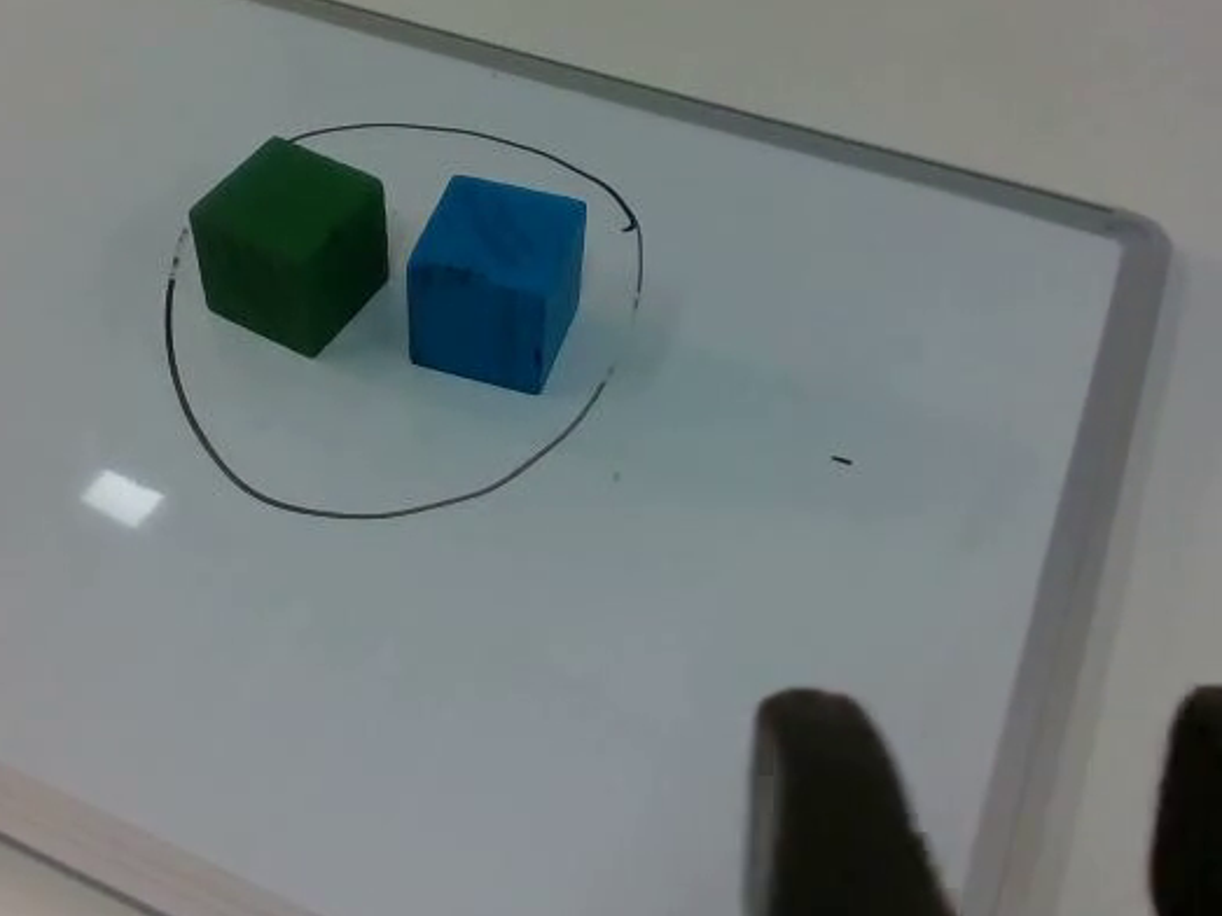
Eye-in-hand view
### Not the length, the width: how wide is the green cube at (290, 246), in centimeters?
approximately 7.3 cm

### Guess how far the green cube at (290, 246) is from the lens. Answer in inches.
approximately 18.9 in

